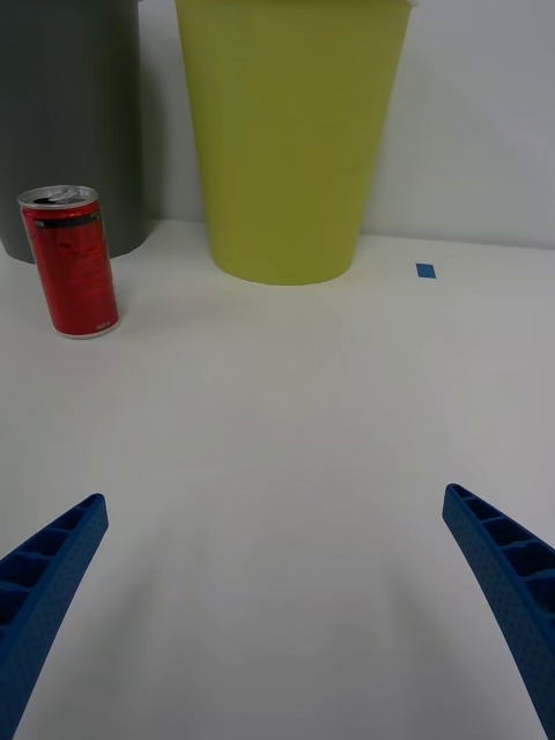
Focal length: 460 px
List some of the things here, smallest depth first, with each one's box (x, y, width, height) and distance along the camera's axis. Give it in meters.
- red soda can: [18, 186, 101, 153]; 0.305 m
- yellow-green bin: [176, 0, 234, 284]; 0.344 m
- dark gray bin: [0, 0, 146, 262]; 0.392 m
- blue square sticker: [416, 264, 21, 16]; 0.494 m

